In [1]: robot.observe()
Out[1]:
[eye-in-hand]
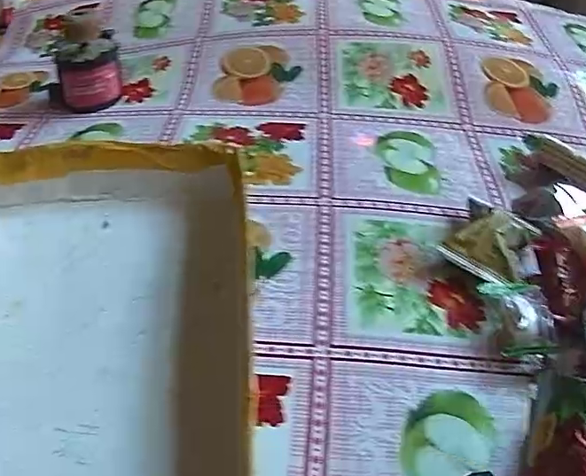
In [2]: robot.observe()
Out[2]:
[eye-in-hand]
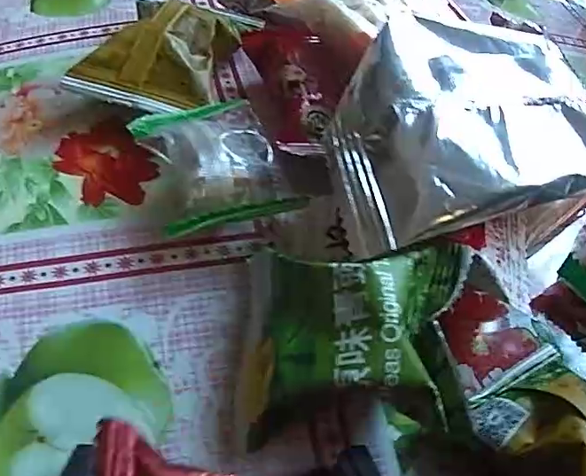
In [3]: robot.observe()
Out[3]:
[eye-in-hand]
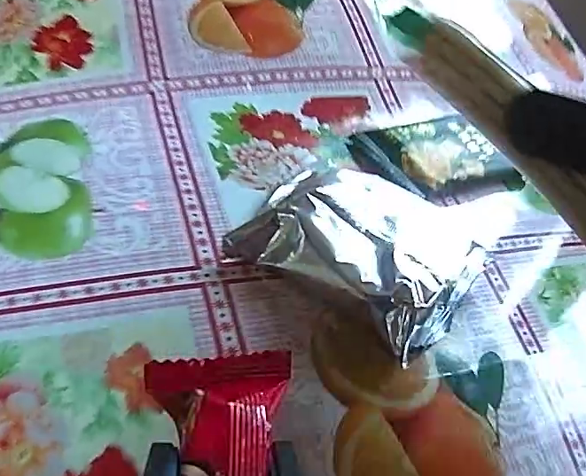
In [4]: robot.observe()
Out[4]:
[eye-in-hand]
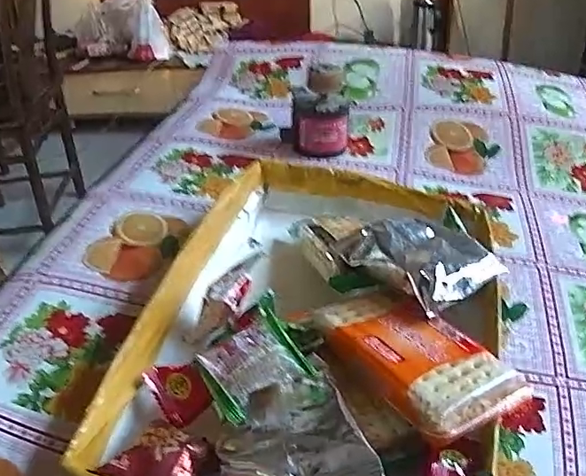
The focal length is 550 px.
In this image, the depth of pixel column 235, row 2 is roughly 246.8 centimetres.
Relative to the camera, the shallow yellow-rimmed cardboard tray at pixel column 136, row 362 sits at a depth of 26.7 centimetres.
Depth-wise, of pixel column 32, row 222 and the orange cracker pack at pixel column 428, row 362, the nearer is the orange cracker pack at pixel column 428, row 362.
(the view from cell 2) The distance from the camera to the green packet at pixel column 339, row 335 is 11.3 centimetres.
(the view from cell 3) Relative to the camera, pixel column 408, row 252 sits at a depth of 19.7 centimetres.
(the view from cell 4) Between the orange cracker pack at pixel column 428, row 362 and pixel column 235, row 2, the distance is 254.5 centimetres.
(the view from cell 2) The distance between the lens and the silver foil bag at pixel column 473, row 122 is 13.7 centimetres.
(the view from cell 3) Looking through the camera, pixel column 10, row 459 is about 13.7 centimetres away.
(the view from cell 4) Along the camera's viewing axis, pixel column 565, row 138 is 55.2 centimetres out.
